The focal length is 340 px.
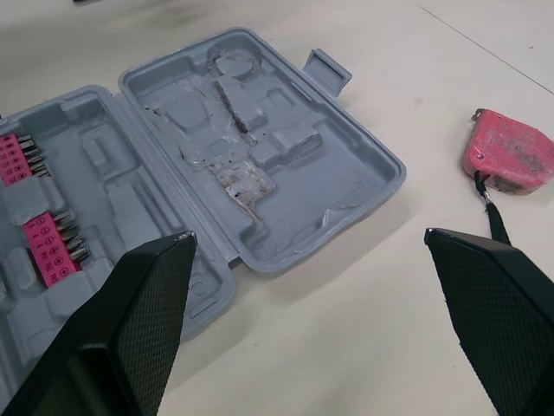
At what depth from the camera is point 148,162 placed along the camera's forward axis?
0.219 m

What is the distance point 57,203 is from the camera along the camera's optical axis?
0.673 ft

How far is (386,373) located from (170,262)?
13.8 centimetres

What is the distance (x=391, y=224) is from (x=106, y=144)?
20.1 cm

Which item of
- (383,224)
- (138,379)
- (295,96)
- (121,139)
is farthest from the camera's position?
(295,96)

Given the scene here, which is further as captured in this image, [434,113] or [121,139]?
[434,113]

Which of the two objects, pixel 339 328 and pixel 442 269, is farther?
pixel 339 328

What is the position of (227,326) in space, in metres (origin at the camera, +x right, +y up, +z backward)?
(-0.028, -0.063, -0.181)

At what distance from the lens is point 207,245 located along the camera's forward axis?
0.187 m

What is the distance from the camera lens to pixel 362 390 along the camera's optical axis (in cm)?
16.6

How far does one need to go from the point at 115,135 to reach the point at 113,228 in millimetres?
77

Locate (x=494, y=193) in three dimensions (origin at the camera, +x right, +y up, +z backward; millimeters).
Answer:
(148, 9, -232)

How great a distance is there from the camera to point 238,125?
24.9 centimetres

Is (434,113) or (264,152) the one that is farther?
(434,113)

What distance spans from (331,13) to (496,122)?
0.654ft

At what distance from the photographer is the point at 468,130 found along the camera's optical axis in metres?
0.264

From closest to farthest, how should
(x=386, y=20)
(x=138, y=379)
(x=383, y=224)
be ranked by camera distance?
(x=138, y=379), (x=383, y=224), (x=386, y=20)

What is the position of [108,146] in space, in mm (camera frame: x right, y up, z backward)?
(-118, 42, -235)

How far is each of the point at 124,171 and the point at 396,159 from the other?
0.582 feet

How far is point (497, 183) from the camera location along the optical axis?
230 mm

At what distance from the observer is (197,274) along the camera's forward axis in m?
0.184

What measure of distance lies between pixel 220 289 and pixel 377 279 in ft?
0.294

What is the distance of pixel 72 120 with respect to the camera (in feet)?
0.813
